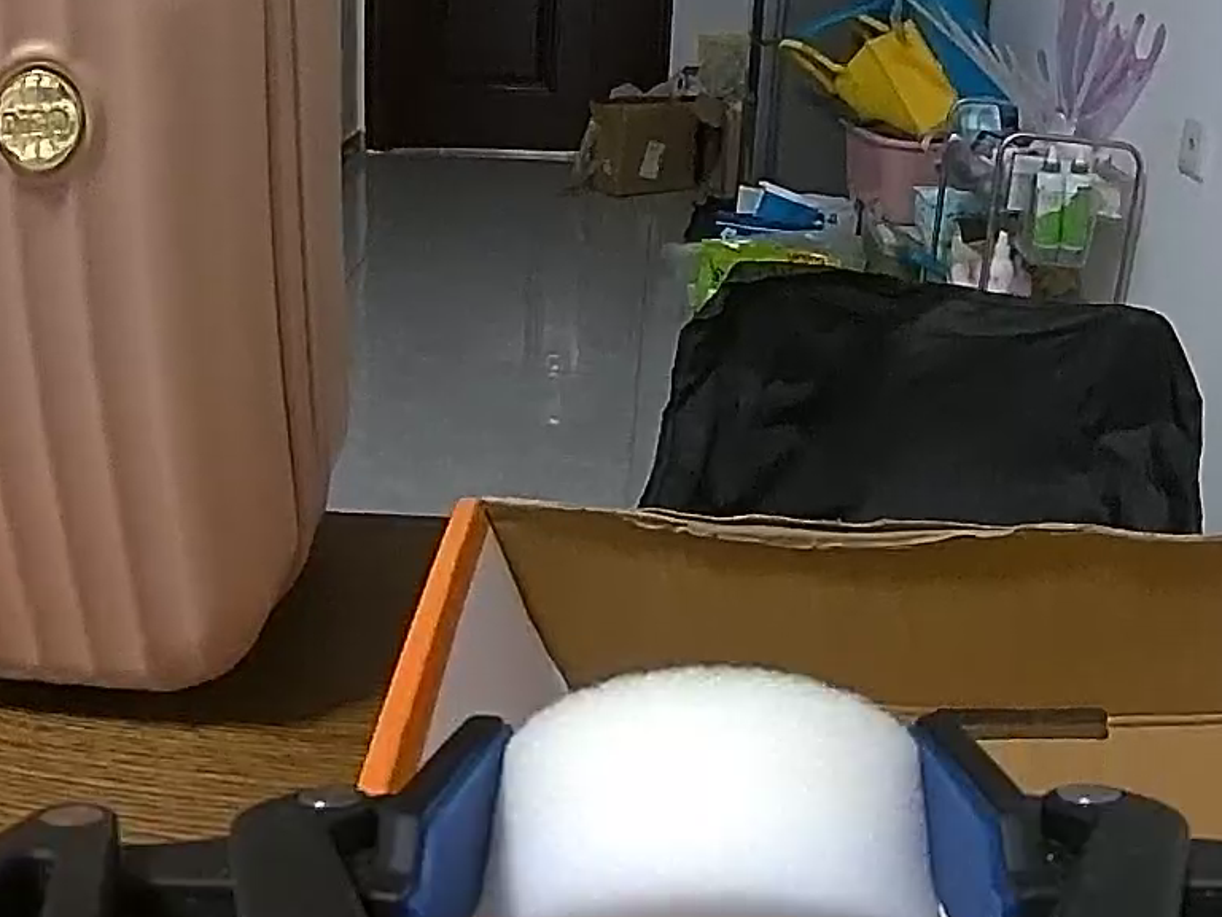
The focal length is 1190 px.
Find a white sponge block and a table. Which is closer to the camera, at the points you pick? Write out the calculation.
White sponge block: pixel (721, 858), depth: about 11.1 cm
Table: pixel (212, 755), depth: about 30.7 cm
Comparison: 11.1 < 30.7
Closer: white sponge block
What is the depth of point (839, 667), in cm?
33.6
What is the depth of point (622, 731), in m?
0.123
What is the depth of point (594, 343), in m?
2.796
